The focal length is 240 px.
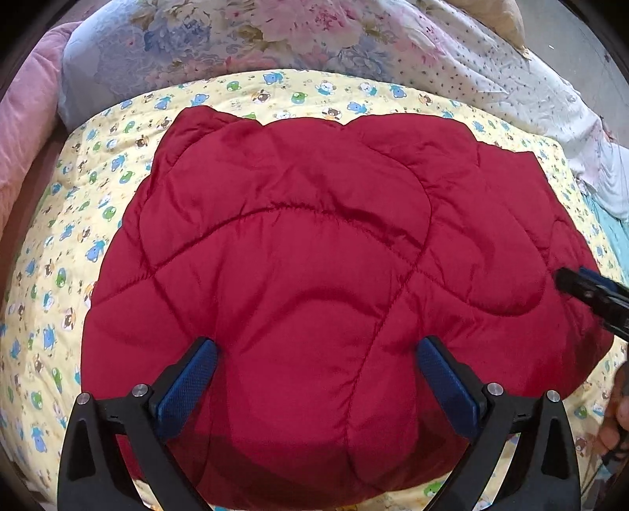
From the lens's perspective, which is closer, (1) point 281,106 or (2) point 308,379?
(2) point 308,379

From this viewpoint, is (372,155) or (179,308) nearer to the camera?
(179,308)

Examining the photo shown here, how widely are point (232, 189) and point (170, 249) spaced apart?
4.8 centimetres

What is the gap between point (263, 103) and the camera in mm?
327

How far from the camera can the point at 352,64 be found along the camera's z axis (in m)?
0.329

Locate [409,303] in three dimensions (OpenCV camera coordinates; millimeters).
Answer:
(43, 20, 106)

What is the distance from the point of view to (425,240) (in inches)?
4.73

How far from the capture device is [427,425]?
88 mm

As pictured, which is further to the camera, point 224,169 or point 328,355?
point 224,169

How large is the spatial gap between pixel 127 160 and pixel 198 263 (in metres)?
0.348

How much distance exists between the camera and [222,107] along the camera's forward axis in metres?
0.308

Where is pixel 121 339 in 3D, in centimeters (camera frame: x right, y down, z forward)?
(-10.2, 4.0, 9.1)

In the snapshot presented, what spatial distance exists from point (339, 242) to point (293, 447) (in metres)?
0.097

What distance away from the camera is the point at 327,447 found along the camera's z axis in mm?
83

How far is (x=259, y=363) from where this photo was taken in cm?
9.8

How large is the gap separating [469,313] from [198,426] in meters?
0.144

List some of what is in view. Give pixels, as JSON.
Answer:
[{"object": "yellow cartoon-print sheet", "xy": [70, 251]}]

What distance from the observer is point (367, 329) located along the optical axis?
0.103m
